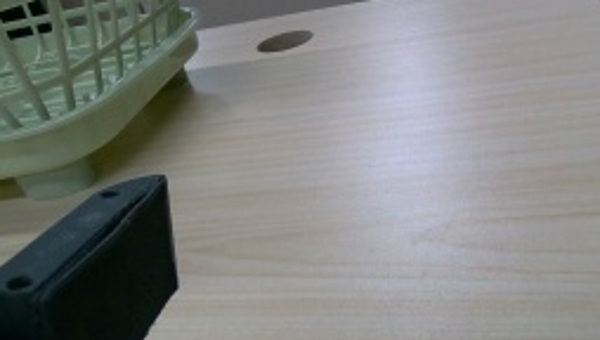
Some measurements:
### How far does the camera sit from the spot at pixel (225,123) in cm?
32.7 centimetres

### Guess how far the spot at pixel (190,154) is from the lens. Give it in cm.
30.4 centimetres

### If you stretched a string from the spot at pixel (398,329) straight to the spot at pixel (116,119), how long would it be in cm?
20.3 centimetres

